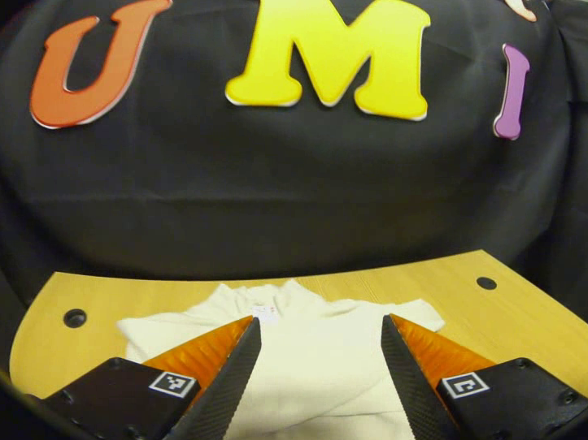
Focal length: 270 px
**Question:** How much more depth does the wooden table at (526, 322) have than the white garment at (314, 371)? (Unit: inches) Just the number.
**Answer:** 1.8

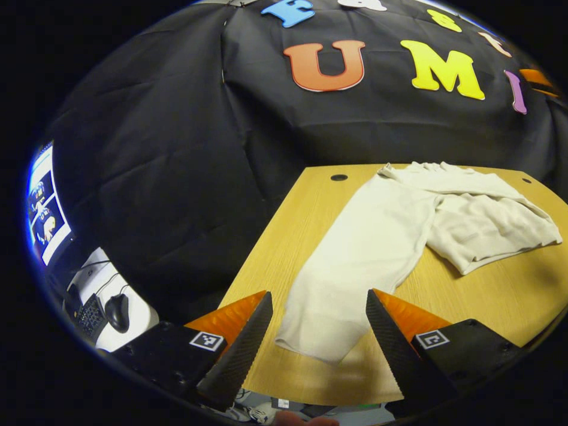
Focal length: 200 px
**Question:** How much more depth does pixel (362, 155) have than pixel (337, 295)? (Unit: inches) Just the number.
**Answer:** 17.5

